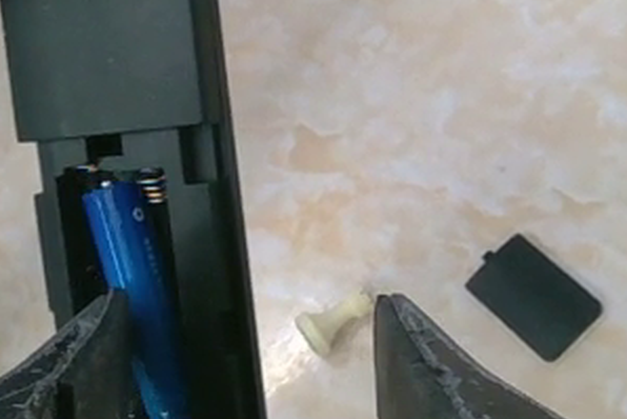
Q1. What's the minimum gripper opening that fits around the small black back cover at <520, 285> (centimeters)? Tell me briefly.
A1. The real-world width of the small black back cover at <520, 285> is close to 3.7 cm.

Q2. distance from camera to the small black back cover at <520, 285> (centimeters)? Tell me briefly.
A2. The small black back cover at <520, 285> appears at a camera distance of 44.3 cm.

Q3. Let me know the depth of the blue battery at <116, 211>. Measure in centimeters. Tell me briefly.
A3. The estimated depth of the blue battery at <116, 211> from the camera is 14.6 cm.

